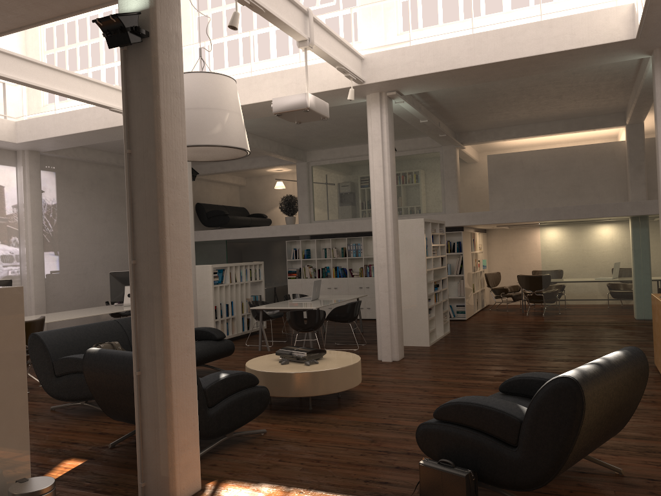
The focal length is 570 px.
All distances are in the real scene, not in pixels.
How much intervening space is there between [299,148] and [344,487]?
13.7 meters

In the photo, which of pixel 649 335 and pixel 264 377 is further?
pixel 649 335

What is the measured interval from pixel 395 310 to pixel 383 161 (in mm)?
2793

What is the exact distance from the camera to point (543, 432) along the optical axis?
4142mm

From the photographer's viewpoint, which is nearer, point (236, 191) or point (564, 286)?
point (564, 286)

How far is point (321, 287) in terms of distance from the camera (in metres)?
17.7

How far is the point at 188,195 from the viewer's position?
513cm

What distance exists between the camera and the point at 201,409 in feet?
18.9

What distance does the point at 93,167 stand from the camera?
55.4ft

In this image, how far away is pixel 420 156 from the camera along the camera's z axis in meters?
17.0

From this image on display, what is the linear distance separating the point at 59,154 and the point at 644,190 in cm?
1532

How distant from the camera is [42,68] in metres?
9.60

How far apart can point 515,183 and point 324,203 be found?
584cm

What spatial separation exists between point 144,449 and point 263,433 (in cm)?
194

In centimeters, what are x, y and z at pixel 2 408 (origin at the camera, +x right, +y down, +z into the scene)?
(-248, 121, 433)

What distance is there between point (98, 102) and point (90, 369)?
20.5 feet

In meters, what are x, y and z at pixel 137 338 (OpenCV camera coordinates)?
(-1.65, 0.78, 4.89)

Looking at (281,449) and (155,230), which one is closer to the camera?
(155,230)

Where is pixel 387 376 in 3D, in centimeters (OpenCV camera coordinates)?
(94, 210, 940)

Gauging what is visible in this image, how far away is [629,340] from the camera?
463 inches

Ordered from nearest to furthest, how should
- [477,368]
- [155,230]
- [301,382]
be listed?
[155,230] < [301,382] < [477,368]

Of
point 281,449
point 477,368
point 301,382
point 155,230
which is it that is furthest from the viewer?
point 477,368

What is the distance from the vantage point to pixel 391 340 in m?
10.6
